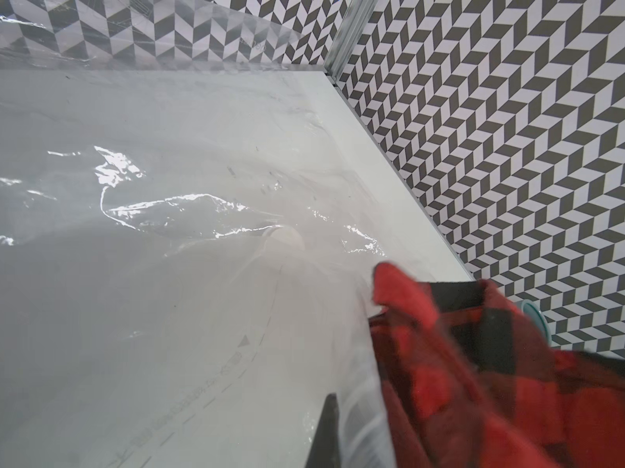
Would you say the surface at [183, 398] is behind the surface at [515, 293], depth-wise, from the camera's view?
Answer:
No.
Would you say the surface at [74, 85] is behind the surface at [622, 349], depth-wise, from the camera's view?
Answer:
No.
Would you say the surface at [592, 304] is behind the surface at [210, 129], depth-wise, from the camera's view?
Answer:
Yes.
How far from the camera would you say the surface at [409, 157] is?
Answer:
57.2 centimeters.
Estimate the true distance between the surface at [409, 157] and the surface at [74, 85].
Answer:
54.9 centimeters.
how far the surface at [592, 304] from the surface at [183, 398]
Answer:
63.9 centimeters.
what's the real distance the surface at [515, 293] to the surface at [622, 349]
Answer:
17.1 centimeters.
